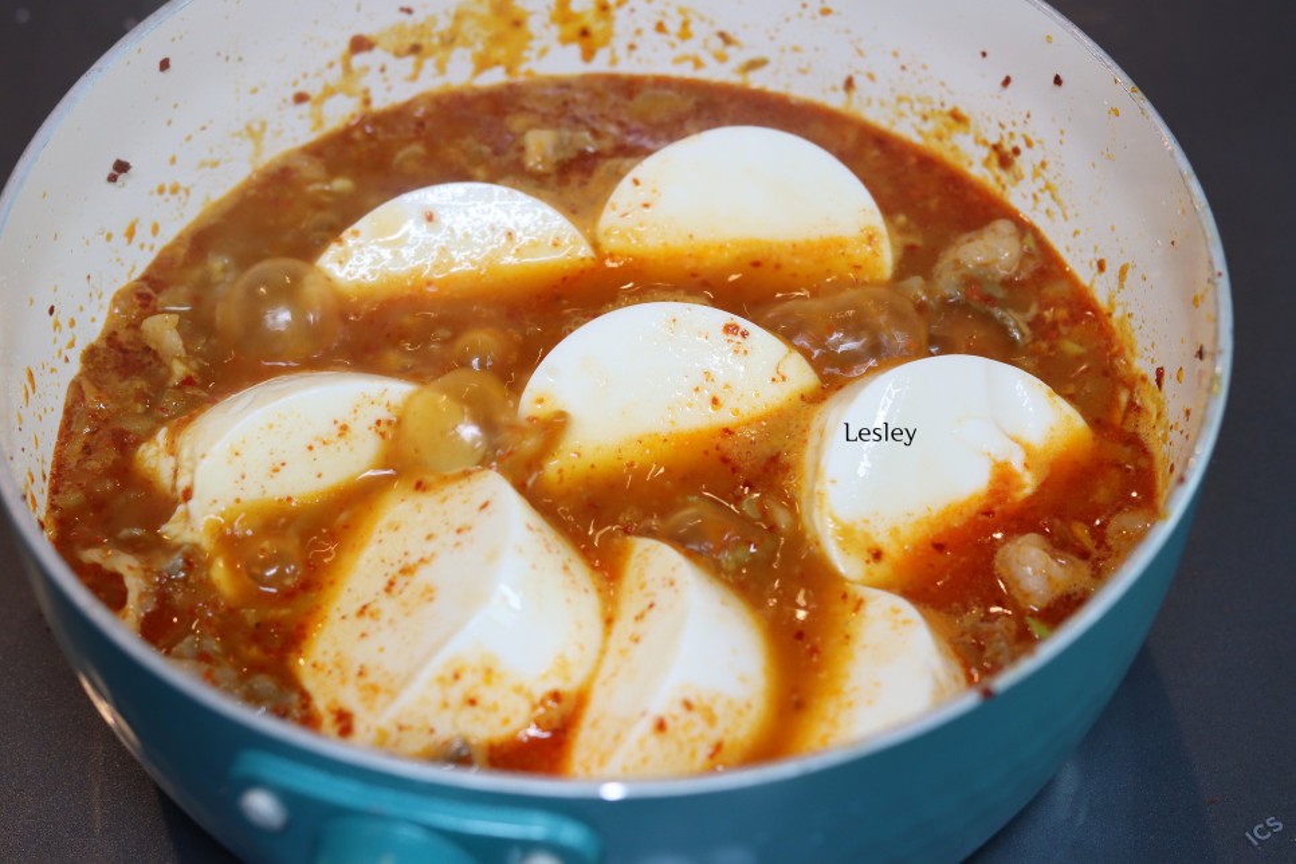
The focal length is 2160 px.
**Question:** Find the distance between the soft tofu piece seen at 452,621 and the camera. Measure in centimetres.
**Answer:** 37.7 cm

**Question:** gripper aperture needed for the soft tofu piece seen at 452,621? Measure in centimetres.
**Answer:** 4.8 cm

